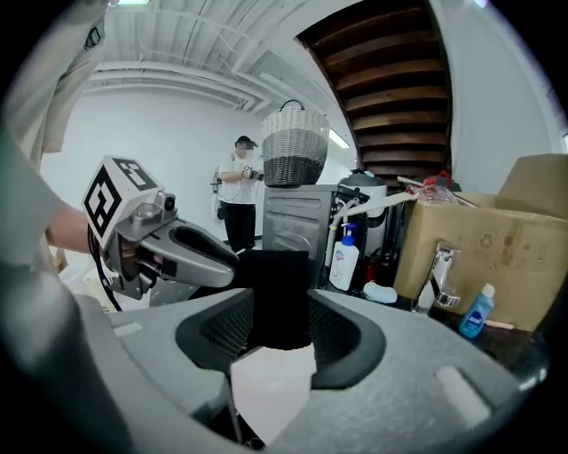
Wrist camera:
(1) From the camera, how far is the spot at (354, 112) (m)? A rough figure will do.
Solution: 1.24 m
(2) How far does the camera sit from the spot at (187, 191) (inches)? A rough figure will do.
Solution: 62 in
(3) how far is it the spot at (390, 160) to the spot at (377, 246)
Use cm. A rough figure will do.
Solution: 131 cm
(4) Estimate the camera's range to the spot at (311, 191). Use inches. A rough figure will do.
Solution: 24 in
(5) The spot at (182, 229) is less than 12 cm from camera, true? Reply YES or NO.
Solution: NO
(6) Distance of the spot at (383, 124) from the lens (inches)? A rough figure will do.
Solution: 45 in
